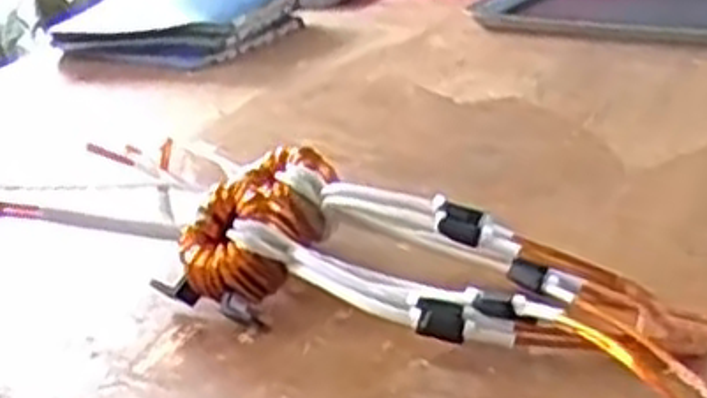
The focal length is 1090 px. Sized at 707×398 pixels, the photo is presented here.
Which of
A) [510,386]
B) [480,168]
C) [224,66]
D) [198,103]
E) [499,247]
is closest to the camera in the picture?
[510,386]

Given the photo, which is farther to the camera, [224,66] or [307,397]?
[224,66]

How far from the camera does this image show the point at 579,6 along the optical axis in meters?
1.40

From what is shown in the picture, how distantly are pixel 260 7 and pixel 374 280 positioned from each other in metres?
0.91

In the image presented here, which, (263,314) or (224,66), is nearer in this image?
(263,314)

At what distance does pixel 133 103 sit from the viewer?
4.250 ft

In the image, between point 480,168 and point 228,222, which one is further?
point 480,168

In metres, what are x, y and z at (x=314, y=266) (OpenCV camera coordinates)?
(-0.026, 0.046, 0.742)

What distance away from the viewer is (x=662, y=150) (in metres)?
0.97

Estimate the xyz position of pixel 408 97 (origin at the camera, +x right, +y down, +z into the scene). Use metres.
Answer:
(0.060, -0.111, 1.204)

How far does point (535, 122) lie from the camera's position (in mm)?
1081

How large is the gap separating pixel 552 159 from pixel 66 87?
28.64 inches

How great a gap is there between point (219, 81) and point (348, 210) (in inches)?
23.75

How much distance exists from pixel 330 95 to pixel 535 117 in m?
0.27

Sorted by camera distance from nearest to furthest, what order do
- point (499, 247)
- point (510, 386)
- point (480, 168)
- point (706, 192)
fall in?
point (510, 386) < point (499, 247) < point (706, 192) < point (480, 168)

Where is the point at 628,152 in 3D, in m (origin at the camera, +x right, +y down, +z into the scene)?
(0.250, -0.042, 0.992)

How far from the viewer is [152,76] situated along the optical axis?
141.0 cm

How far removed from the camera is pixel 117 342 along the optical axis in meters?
0.78

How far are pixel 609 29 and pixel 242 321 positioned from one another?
0.72 meters

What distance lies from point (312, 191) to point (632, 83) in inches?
17.78

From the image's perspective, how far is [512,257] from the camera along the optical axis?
2.488 ft

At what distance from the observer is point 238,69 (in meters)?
1.42

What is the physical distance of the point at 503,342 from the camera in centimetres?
69.0
